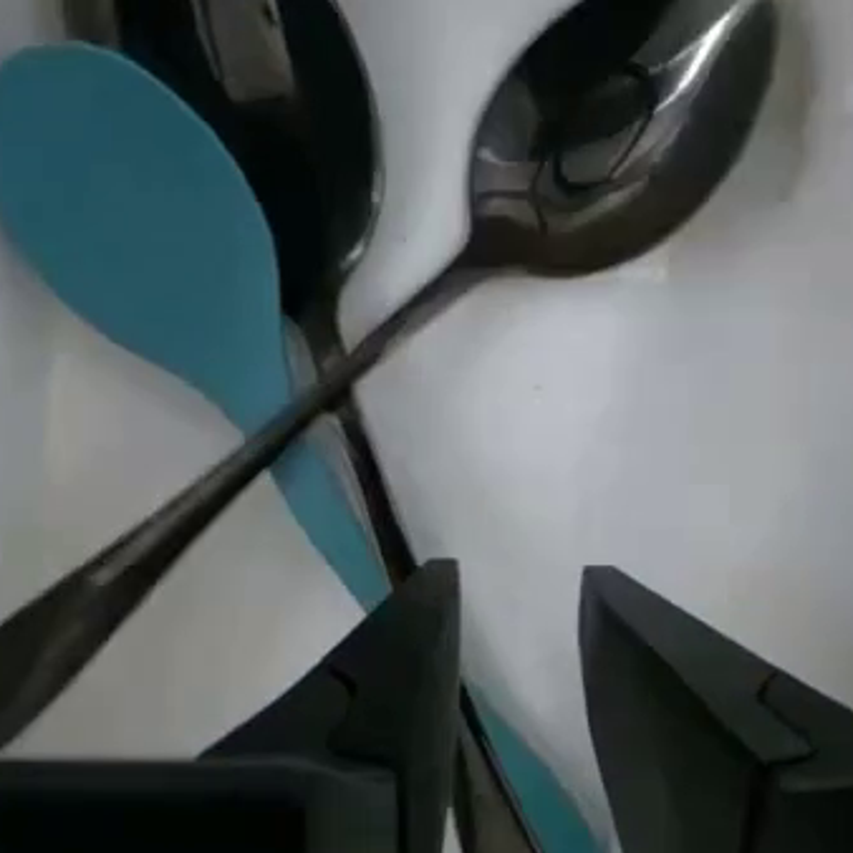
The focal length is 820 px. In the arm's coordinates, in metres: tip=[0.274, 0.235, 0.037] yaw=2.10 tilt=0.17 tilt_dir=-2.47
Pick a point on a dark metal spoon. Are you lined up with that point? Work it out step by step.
Dark metal spoon: pixel (611, 140)
Spot straight below the gripper: (512, 512)
Error right in the image ~ 0.013 m
Error up in the image ~ 0.063 m
Image right, in the arm's axes = (cos(yaw), sin(yaw)) = (cos(2.10), sin(2.10)) = (-0.505, 0.863)
Image up, in the arm's axes = (-sin(yaw), cos(yaw)) = (-0.863, -0.505)
Move = error right * image right + error up * image up = 0.013 * (-0.505, 0.863) + 0.063 * (-0.863, -0.505) = (-0.061, -0.021) m
New position = tip + move = (0.274, 0.235) + (-0.061, -0.021) = (0.213, 0.214) m
Distance to move = sqrt((-0.061)**2 + (-0.021)**2) = 0.065 m
Lined up (within 0.02 m)? 0.065 >= 0.02, so no
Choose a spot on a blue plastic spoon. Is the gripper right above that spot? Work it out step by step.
Blue plastic spoon: pixel (157, 241)
Spot straight below the gripper: (512, 512)
Error right in the image ~ -0.057 m
Error up in the image ~ 0.049 m
Image right, in the arm's axes = (cos(yaw), sin(yaw)) = (cos(2.10), sin(2.10)) = (-0.505, 0.863)
Image up, in the arm's axes = (-sin(yaw), cos(yaw)) = (-0.863, -0.505)
Move = error right * image right + error up * image up = -0.057 * (-0.505, 0.863) + 0.049 * (-0.863, -0.505) = (-0.014, -0.074) m
New position = tip + move = (0.274, 0.235) + (-0.014, -0.074) = (0.260, 0.161) m
Distance to move = sqrt((-0.014)**2 + (-0.074)**2) = 0.075 m
Lined up (within 0.02 m)? 0.075 >= 0.02, so no
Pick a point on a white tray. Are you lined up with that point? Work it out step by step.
White tray: pixel (851, 354)
Spot straight below the gripper: (512, 512)
Error right in the image ~ 0.061 m
Error up in the image ~ 0.031 m
Image right, in the arm's axes = (cos(yaw), sin(yaw)) = (cos(2.10), sin(2.10)) = (-0.505, 0.863)
Image up, in the arm's axes = (-sin(yaw), cos(yaw)) = (-0.863, -0.505)
Move = error right * image right + error up * image up = 0.061 * (-0.505, 0.863) + 0.031 * (-0.863, -0.505) = (-0.058, 0.037) m
New position = tip + move = (0.274, 0.235) + (-0.058, 0.037) = (0.216, 0.272) m
Distance to move = sqrt((-0.058)**2 + 0.037**2) = 0.069 m
Lined up (within 0.02 m)? 0.069 >= 0.02, so no
